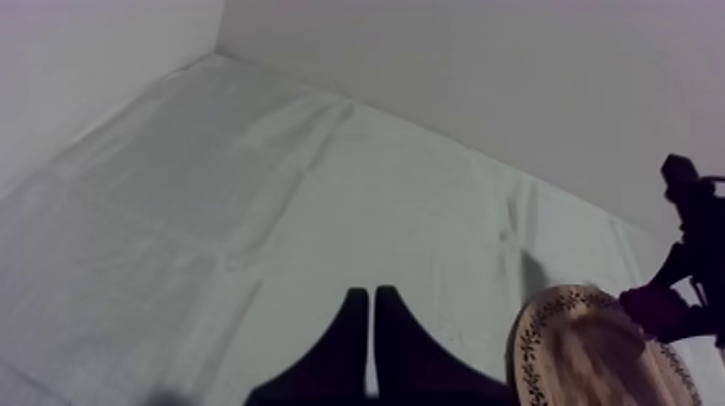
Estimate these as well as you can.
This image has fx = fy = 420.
What distance is point (495, 247) from the camera at? A rough figure will do.
455 mm
What depth would a depth sensor at the camera report for point (254, 91)? A rough figure will do.
588 mm
Okay, how far behind point (124, 359) does point (632, 329) sit? A rough figure will do.
139 mm
